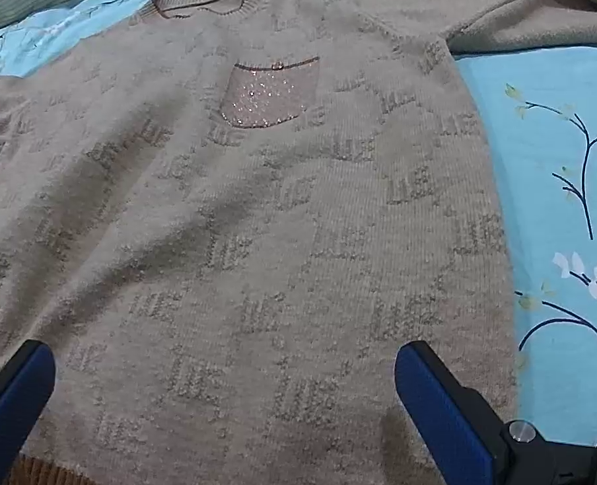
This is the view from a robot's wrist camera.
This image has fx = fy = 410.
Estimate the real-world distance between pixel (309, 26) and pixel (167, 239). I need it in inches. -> 9.1 in
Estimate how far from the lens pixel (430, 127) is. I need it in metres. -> 0.204 m
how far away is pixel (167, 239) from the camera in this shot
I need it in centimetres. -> 18.9 cm
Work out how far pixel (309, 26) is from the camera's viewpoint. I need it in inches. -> 12.2 in
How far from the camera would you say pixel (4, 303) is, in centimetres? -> 17.2 cm
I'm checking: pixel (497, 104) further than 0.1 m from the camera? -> yes
